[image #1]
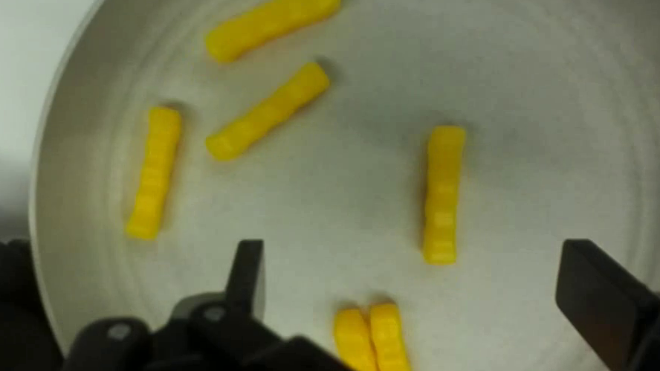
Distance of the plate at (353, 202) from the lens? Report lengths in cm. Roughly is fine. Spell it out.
Twenty-two centimetres
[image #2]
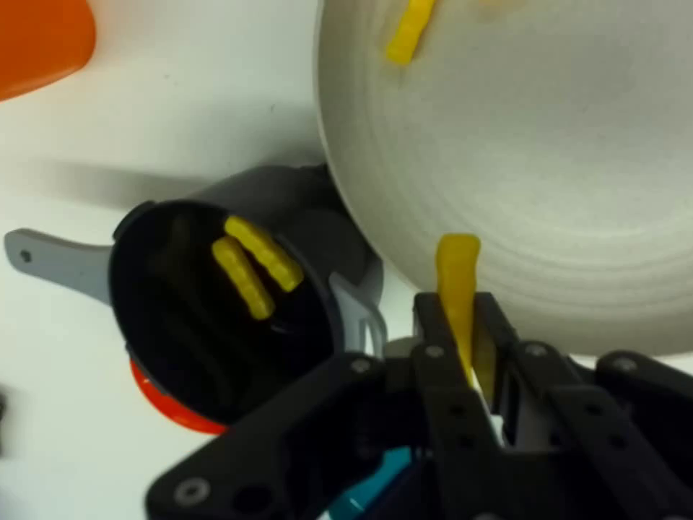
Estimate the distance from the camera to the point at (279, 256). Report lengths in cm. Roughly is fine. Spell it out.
Twenty-nine centimetres
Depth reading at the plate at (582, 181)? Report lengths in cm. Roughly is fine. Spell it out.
Twenty-four centimetres
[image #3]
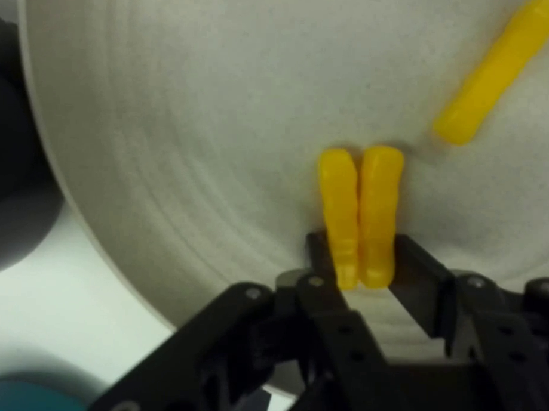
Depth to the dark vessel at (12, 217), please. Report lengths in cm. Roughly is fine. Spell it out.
Fifteen centimetres
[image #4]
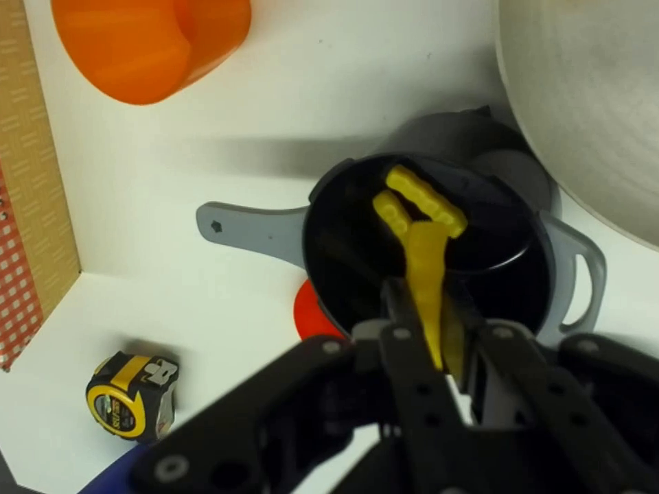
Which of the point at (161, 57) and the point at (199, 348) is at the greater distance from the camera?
The point at (199, 348)
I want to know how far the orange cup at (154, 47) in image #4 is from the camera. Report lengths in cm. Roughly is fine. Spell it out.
Twenty-eight centimetres
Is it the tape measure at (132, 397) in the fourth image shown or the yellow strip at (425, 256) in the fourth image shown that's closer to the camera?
The yellow strip
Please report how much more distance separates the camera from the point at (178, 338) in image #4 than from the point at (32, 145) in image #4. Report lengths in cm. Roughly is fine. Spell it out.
Seven centimetres
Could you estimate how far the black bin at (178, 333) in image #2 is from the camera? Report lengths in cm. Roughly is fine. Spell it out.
Twenty-eight centimetres
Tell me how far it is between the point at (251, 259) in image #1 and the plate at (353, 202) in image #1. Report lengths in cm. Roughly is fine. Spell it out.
Eight centimetres
